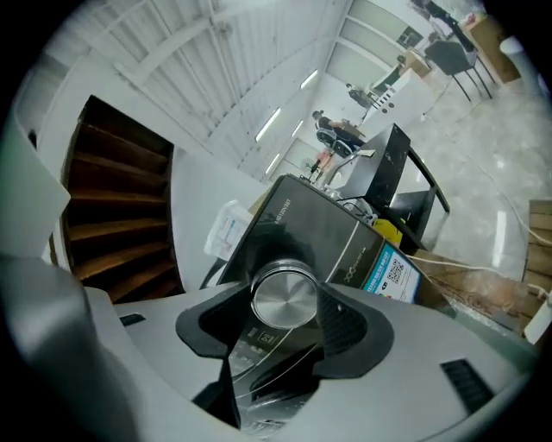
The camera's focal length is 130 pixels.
Guess how far pixel 306,167 is from the lens. (in feet) A rough figure will do. About 20 feet.
How distant is pixel 187,272 from the dial at 285,298? (in feet) A rough figure will do. About 6 feet.
From where this photo was taken, how far away is pixel 308,164? (in feet) A rough figure will do. About 20 feet.
By what amount is pixel 187,272 deeper than the blue label at 392,275? (in feet) A rough figure will do. About 4 feet.
Along the viewing direction, how far away is pixel 176,179? (in feet) A rough figure will do. About 5 feet.
Find the depth of pixel 253,120. (in feet) A rough figure will do. About 9 feet.
dist pixel 298,306 to pixel 308,164? (in feet) A rough figure will do. About 22 feet.
